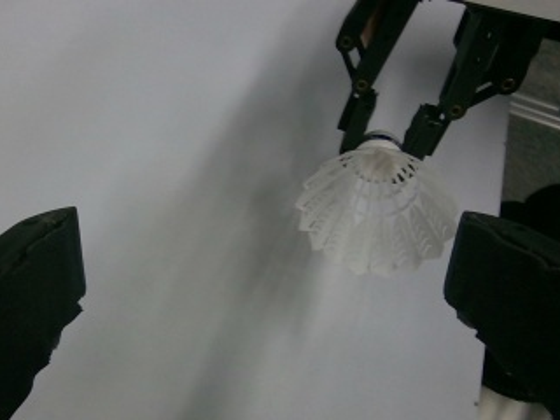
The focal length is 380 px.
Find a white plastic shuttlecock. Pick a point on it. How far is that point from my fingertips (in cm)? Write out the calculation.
Where the fingertips would meet: pixel (261, 235), depth: about 11.4 cm
White plastic shuttlecock: pixel (377, 205), depth: about 19.7 cm
Ahead = object depth - fingertip depth = 19.7 - 11.4 = 8.3 cm
Right of the fingertips: about 6.7 cm
Down from the fingertips: about -1.0 cm
Distance = sqrt(ahead^2 + right^2 + down^2) = sqrt(8.3^2 + 6.7^2 + (-1.0)^2) = 10.7 cm
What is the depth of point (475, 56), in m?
0.167
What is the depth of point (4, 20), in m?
0.350
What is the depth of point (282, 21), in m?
0.359
